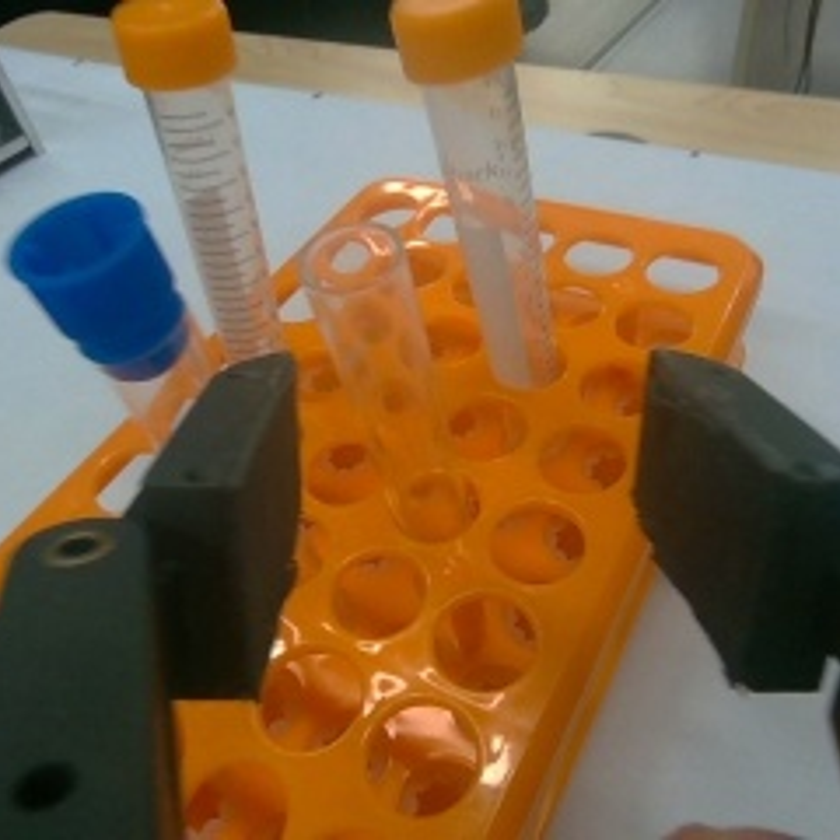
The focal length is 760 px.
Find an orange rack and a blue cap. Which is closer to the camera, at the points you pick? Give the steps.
Orange rack: at (407, 736), depth: about 12.6 cm
Blue cap: at (89, 264), depth: about 9.1 cm
Depths: 9.1 < 12.6
Answer: blue cap
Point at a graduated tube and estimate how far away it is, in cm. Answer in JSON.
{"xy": [176, 47], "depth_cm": 13.5}
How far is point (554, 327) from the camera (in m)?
0.187
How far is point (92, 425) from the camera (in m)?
0.259
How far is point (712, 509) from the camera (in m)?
0.085
